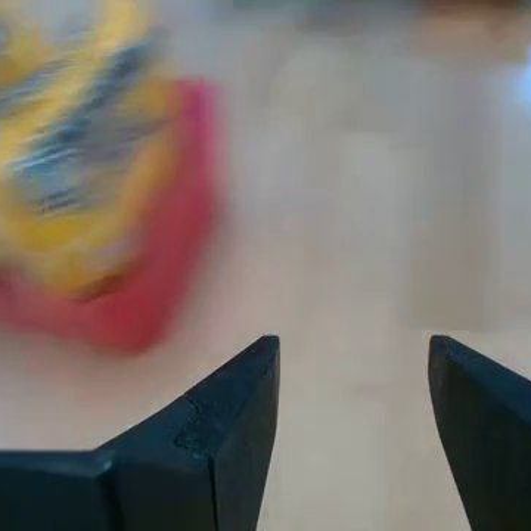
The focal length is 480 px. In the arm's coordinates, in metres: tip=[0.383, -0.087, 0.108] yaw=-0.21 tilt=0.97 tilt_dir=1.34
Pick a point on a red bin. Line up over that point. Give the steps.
Red bin: pixel (164, 235)
Going straight down, the gripper lands at: (323, 471)
Offset right in the image: about -0.070 m
Offset up in the image: about 0.083 m
Image right, in the arm's axes = (cos(yaw), sin(yaw)) = (cos(-0.21), sin(-0.21)) = (0.978, -0.208)
Image up, in the arm's axes = (-sin(yaw), cos(yaw)) = (0.208, 0.978)
Move = offset right * image right + offset up * image up = -0.070 * (0.978, -0.208) + 0.083 * (0.208, 0.978) = (-0.051, 0.096) m
Goal = tip + move = (0.383, -0.087) + (-0.051, 0.096) = (0.332, 0.009) m
Length of the move = sqrt((-0.051)^2 + 0.096^2) = 0.109 m
Lined up before the move (within 0.02 m)? 0.109 >= 0.02, so no
